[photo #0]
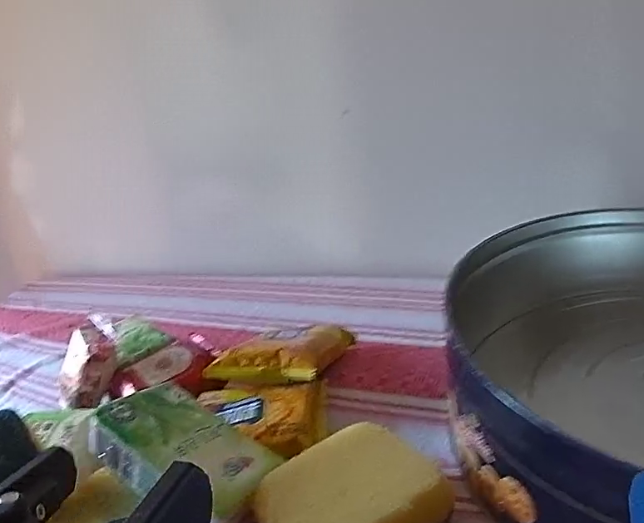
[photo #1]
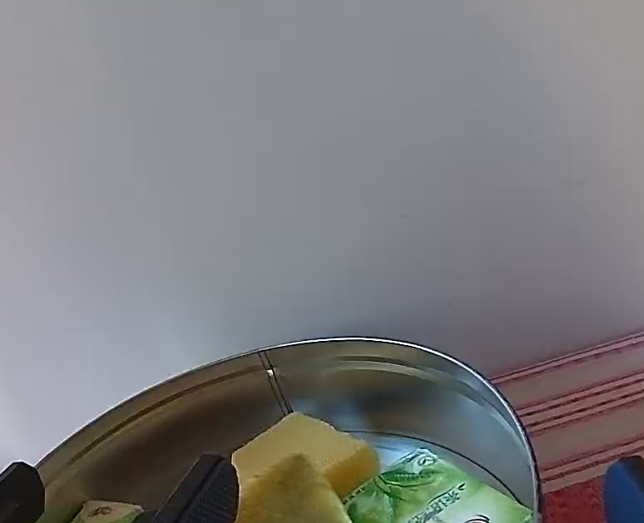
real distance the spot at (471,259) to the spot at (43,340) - 34.1 centimetres
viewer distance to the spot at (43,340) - 37.7 centimetres
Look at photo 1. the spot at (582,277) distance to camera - 33.0 centimetres
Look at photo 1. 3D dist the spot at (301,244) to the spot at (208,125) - 10.1 centimetres
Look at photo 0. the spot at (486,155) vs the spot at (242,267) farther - the spot at (242,267)
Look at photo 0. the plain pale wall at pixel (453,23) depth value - 31.5 centimetres
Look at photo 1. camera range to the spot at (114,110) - 32.3 centimetres
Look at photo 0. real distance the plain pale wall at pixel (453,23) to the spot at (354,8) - 7.2 centimetres
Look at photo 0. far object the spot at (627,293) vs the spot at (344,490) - the spot at (627,293)
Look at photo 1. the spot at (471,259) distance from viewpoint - 33.4 centimetres
